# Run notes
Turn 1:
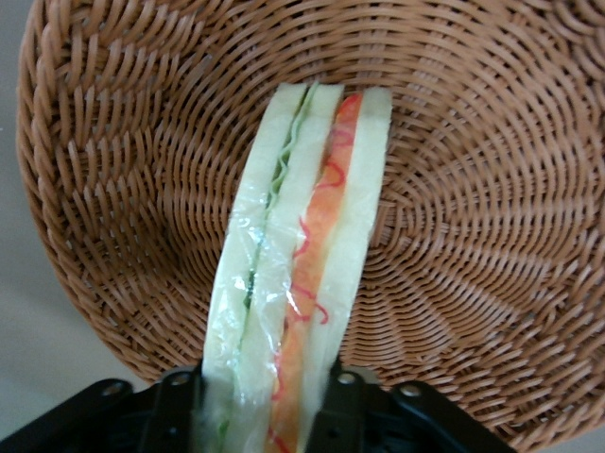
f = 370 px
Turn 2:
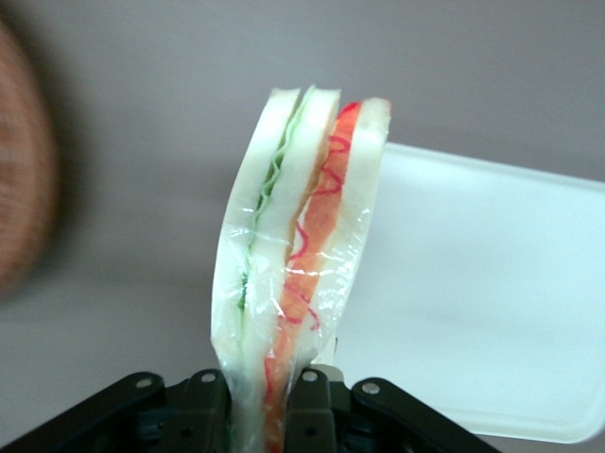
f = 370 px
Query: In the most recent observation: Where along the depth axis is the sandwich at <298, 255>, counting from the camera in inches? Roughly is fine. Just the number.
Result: 5
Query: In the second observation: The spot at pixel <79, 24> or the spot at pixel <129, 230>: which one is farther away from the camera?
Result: spot at pixel <129, 230>
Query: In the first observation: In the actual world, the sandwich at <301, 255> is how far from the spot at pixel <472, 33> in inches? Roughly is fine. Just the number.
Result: 5
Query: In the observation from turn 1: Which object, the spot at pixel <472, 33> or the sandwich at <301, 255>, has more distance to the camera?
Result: spot at pixel <472, 33>
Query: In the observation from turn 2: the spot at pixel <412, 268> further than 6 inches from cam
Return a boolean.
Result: true
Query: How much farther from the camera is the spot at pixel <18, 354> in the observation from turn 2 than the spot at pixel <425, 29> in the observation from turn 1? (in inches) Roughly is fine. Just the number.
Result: 7
